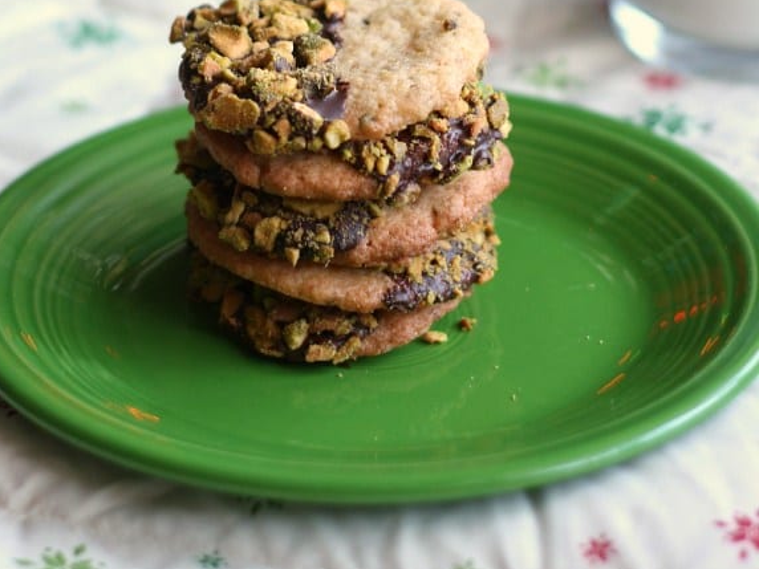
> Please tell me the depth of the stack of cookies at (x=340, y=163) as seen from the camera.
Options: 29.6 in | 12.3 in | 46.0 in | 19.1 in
19.1 in
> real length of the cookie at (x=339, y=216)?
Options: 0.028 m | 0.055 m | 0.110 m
0.055 m
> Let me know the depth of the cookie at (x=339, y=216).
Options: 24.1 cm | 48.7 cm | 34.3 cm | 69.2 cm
48.7 cm
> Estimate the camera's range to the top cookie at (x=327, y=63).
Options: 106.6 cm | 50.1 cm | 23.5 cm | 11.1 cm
50.1 cm
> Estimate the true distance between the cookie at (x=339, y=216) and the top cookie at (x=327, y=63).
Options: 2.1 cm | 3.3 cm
3.3 cm
